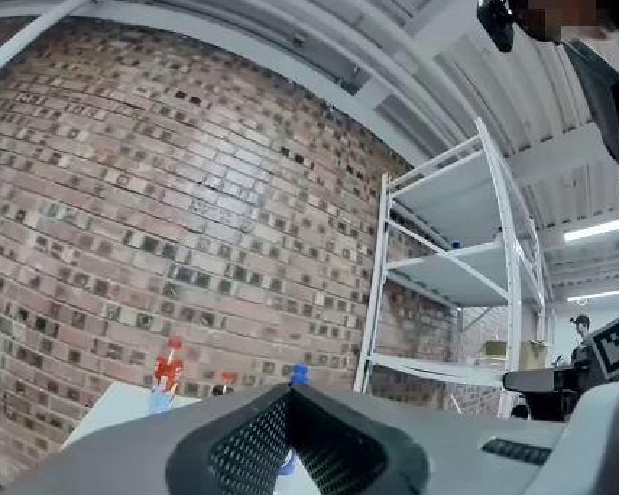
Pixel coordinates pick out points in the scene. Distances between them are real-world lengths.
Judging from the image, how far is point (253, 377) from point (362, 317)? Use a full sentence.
Point (253, 377) and point (362, 317) are 55.6cm apart.
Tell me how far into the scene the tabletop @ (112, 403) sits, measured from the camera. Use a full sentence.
Seen from the camera, the tabletop @ (112, 403) lies at a depth of 34.5cm.
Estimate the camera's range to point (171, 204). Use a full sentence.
Measured from the camera, point (171, 204) is 68.1cm away.
